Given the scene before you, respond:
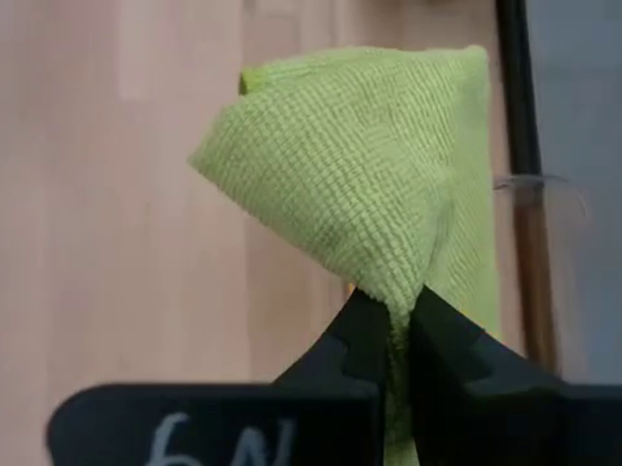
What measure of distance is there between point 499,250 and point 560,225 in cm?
6.0

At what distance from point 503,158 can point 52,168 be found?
0.37 meters

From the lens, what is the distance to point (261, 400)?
0.04m

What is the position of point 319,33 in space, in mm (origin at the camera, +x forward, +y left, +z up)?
(361, -8, 172)

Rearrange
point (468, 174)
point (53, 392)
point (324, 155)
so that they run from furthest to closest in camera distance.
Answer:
1. point (53, 392)
2. point (468, 174)
3. point (324, 155)

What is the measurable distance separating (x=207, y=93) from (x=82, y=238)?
144 millimetres

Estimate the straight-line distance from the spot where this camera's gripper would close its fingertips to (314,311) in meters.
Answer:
0.23

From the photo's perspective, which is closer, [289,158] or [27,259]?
[289,158]

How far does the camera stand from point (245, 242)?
13.17 inches

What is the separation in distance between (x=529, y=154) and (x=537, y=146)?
0.01 meters

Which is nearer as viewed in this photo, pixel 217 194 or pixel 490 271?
pixel 490 271

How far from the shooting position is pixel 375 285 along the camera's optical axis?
9.3cm

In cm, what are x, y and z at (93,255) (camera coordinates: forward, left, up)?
(31.7, 15.7, -1.7)

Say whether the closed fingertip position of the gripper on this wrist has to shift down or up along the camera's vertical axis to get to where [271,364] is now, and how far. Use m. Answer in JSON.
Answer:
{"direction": "down", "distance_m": 0.083}

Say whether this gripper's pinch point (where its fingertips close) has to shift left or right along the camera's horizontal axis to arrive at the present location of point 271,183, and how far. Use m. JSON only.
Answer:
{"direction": "left", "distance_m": 0.028}

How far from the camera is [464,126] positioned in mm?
135

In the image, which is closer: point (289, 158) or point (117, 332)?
point (289, 158)

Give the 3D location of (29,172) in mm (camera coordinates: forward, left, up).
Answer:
(315, 201, 43)

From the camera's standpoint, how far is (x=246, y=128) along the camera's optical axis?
0.10 metres

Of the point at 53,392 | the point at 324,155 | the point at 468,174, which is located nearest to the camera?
the point at 324,155

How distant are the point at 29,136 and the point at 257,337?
221mm

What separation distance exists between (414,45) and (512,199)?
6.58 inches

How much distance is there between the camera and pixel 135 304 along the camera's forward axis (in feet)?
1.04

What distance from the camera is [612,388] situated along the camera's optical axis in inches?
1.34

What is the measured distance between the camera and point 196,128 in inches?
13.26

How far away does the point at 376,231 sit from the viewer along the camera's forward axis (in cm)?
9.4

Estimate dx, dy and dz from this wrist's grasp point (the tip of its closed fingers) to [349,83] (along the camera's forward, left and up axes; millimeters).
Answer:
(1, 9, 58)
